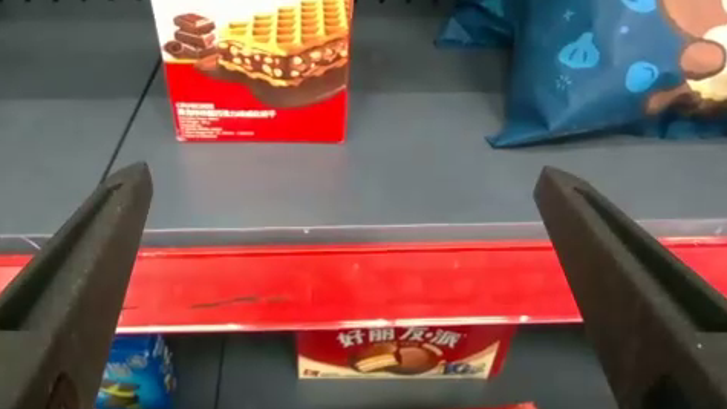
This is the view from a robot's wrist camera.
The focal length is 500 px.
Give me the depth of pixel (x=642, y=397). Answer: approx. 8.9 cm
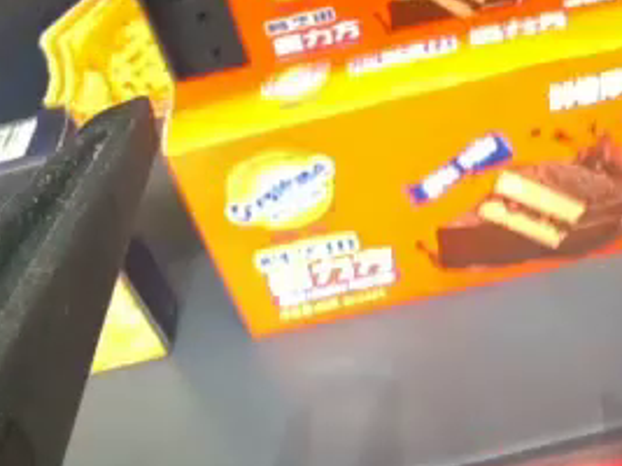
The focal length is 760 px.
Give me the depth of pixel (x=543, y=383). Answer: approx. 25.9 cm
